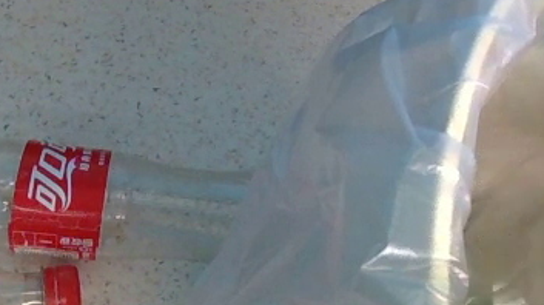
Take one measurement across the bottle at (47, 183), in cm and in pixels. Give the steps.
Real size ≈ 5.8 cm
Endpoints: (40, 253), (52, 144)
Apparent size = √((52 − 40)² + (253 − 144)²) = 110 px
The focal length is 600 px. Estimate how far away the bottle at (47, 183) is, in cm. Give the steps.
Depth = focal length × real size / apparent size = 600 × 5.8 / 110 = 31.6 cm
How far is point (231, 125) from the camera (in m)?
0.427
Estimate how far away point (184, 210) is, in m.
0.344
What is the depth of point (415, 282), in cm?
8.0
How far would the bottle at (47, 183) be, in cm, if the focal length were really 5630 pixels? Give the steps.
Depth = focal length × real size / apparent size = 5630 × 5.8 / 110 = 296.9 cm
